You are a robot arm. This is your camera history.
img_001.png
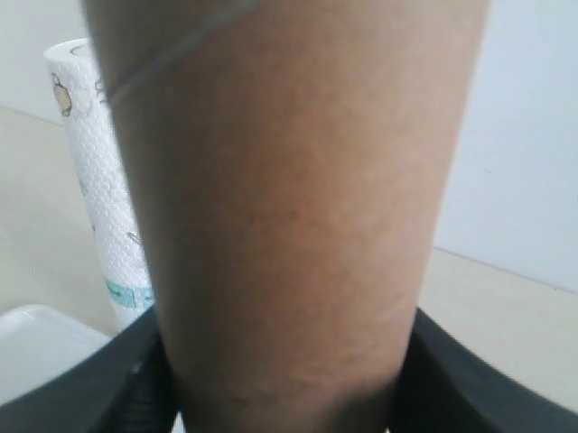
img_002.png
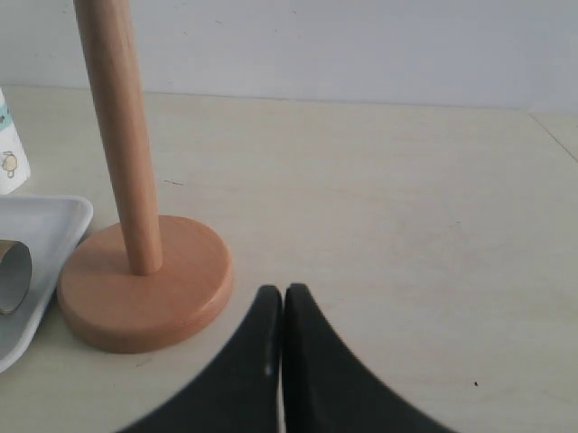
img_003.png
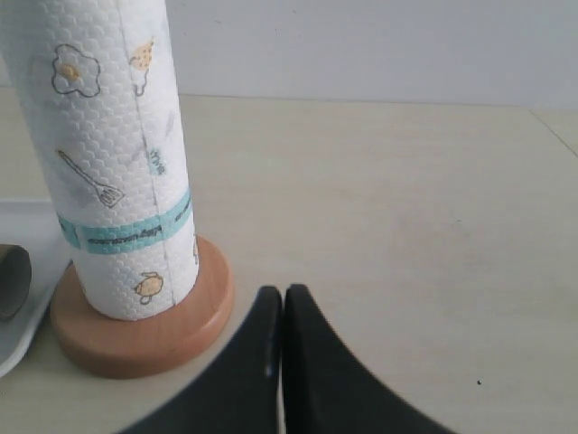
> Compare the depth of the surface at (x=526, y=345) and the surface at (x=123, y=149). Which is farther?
That's the surface at (x=526, y=345).
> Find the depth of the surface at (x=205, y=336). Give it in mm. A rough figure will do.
The depth is 309 mm.
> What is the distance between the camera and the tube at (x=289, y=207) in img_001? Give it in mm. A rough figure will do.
The tube at (x=289, y=207) in img_001 sits about 56 mm away.
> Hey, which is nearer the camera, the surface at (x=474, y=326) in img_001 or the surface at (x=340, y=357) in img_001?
The surface at (x=340, y=357) in img_001 is nearer.
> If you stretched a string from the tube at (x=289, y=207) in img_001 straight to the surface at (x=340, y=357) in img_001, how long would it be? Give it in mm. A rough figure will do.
Roughly 30 mm in a straight line.
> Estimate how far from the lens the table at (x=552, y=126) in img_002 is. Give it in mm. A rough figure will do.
Depth: 626 mm.
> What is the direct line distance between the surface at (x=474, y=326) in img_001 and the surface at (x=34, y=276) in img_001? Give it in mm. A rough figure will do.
They're about 445 mm apart.
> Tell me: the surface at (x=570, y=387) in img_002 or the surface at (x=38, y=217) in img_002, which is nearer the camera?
The surface at (x=570, y=387) in img_002 is the nearer one.
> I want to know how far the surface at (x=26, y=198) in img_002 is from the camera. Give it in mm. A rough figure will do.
432 mm.
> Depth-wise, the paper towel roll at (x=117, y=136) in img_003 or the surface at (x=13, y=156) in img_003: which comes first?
The paper towel roll at (x=117, y=136) in img_003 sits closer.
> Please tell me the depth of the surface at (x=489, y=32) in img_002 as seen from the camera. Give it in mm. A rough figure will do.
596 mm.
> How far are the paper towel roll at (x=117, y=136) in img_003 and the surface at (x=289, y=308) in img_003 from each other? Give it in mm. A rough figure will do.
I get 148 mm.
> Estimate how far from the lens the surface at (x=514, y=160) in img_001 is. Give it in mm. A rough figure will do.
Somewhere near 427 mm.
